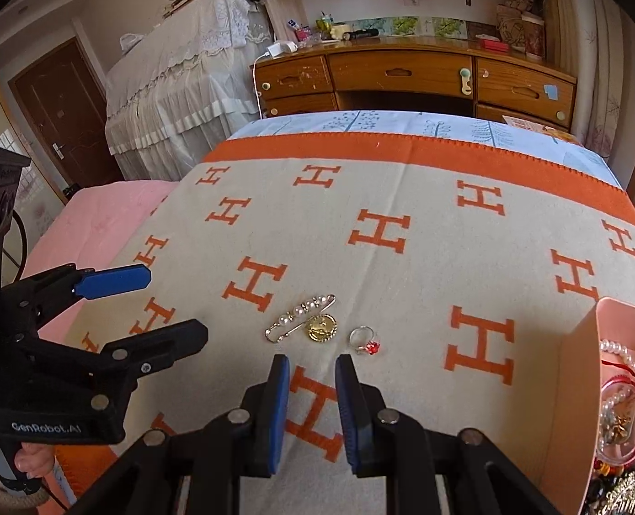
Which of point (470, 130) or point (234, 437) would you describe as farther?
point (470, 130)

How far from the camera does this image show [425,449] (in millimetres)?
57

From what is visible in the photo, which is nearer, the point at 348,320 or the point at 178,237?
the point at 348,320

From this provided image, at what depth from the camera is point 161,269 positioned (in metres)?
0.27

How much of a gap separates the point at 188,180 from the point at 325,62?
75.4 cm

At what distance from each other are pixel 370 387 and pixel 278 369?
37 mm

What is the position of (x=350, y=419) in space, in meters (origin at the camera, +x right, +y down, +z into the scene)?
(0.011, 0.050, 0.076)

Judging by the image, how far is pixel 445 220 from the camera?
21.7cm

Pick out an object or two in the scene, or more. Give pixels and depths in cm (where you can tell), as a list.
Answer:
- red stone [373,348]: 15.8 cm
- round gold pendant [322,328]: 17.7 cm
- pink box [580,386]
- pearl safety-pin brooch [301,318]: 18.7 cm

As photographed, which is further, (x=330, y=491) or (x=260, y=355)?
(x=260, y=355)

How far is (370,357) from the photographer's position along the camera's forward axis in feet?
0.52

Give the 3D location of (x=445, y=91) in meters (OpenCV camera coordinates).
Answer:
(0.409, -0.545, 0.717)

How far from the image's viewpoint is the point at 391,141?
12.80 inches

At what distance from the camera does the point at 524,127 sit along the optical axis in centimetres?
51.0

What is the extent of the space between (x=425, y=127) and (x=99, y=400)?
433 mm

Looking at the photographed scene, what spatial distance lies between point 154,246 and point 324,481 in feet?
1.01

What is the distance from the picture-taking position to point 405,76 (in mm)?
748

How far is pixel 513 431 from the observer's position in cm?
10.3
